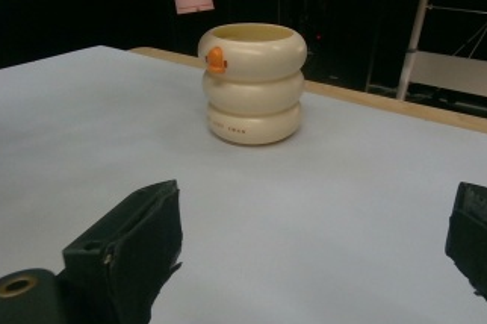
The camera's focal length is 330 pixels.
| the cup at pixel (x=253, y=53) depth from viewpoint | 276 millimeters |
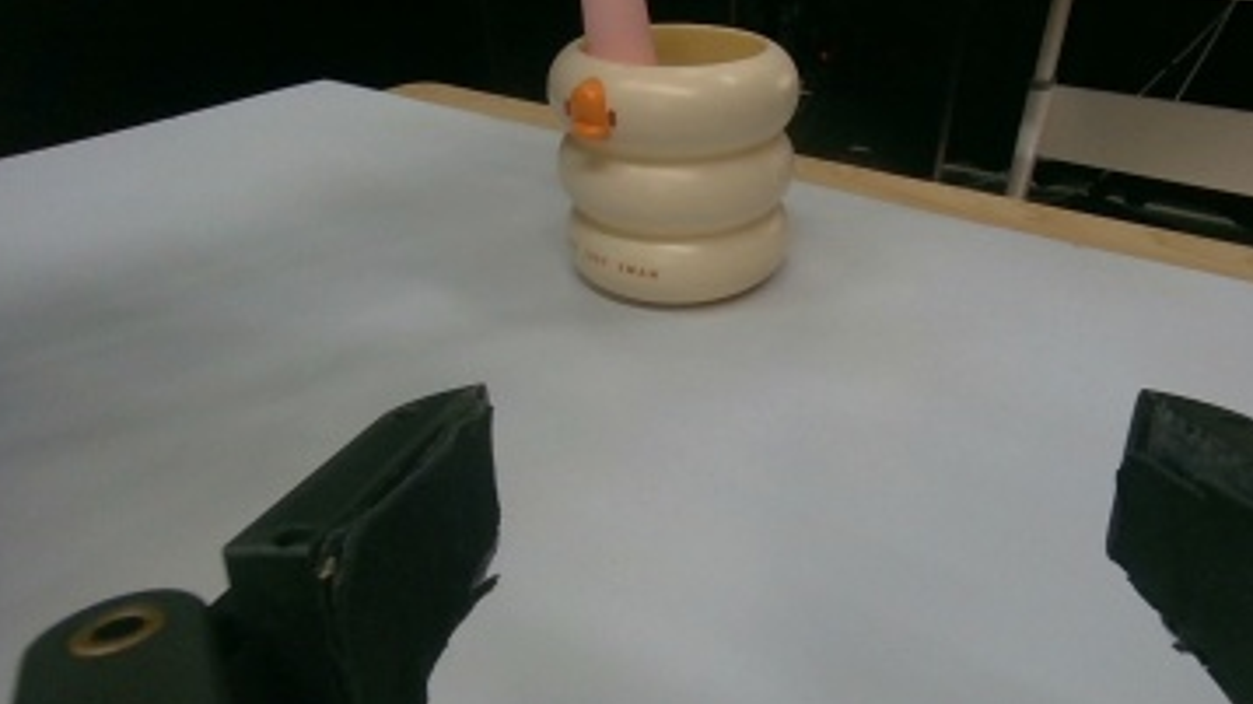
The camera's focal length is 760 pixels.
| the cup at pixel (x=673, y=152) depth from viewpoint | 287 millimeters |
